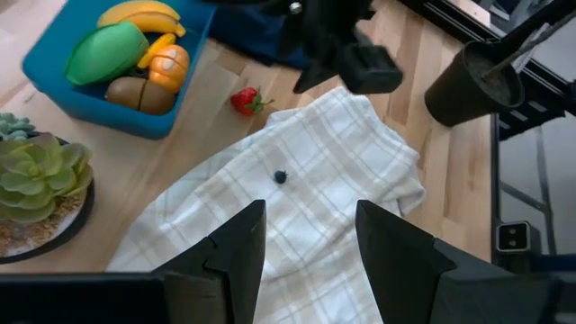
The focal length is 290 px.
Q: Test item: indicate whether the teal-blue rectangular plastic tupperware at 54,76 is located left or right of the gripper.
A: Left.
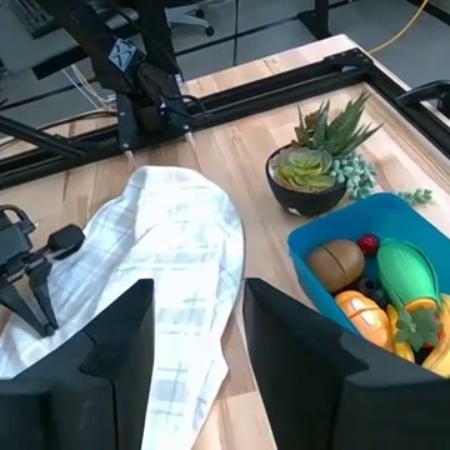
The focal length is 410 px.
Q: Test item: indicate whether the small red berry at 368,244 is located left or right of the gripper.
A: Right.
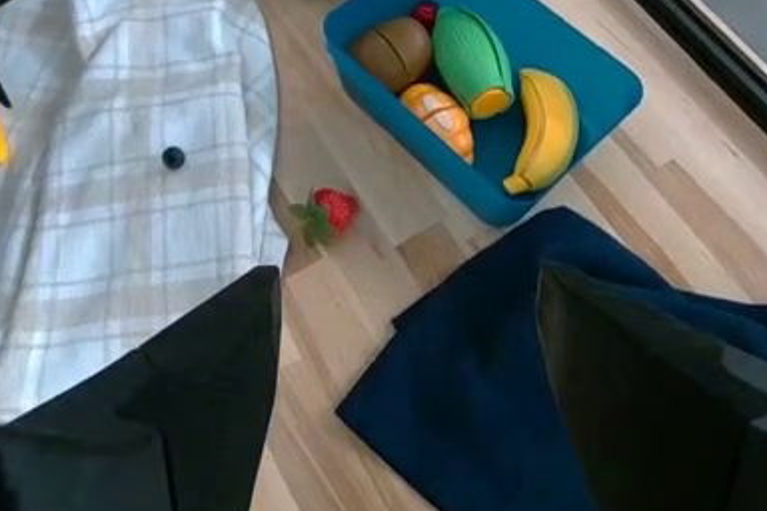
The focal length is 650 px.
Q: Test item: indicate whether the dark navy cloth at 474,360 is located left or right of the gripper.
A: Right.
